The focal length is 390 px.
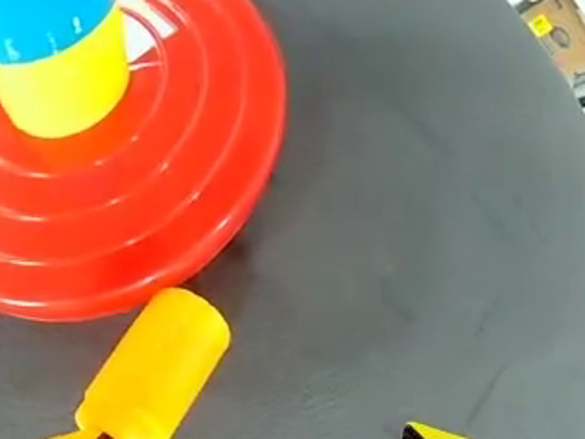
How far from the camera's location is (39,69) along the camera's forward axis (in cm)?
8.0

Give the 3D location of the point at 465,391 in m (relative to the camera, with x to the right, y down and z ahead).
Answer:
(0.094, 0.088, 0.179)

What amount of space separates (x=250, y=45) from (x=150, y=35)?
3.9 cm

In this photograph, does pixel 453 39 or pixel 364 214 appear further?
pixel 453 39

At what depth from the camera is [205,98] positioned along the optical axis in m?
0.136

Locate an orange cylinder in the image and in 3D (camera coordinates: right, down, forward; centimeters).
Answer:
(155, 377), at (-3.9, 4.4, 9.9)

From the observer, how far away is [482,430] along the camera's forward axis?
18.0 centimetres

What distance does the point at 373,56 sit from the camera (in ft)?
0.643

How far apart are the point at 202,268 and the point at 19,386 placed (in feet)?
0.291

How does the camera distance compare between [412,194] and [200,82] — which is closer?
[200,82]

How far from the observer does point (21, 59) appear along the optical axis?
74 mm

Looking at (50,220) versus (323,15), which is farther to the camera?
(323,15)

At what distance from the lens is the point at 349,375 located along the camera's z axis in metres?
0.158

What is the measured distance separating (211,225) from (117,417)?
0.068 metres

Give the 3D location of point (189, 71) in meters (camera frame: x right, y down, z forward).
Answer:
(-0.037, -0.057, 0.136)

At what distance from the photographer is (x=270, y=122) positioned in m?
0.144

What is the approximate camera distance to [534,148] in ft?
0.761

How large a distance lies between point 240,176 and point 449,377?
14.2 cm
